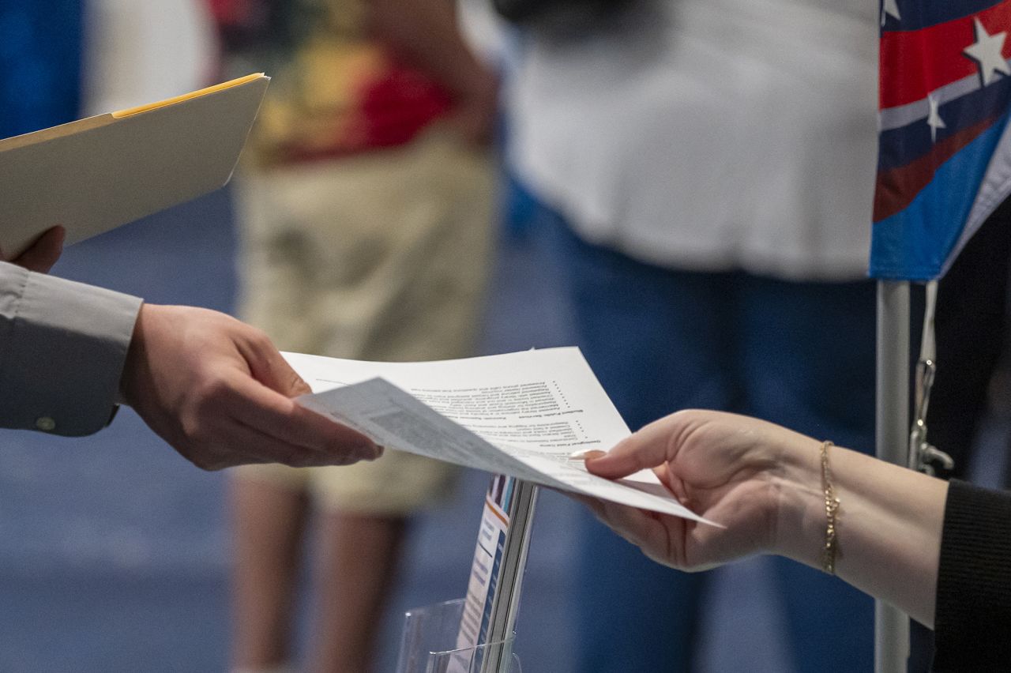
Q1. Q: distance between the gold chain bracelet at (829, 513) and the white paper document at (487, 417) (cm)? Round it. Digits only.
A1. 16

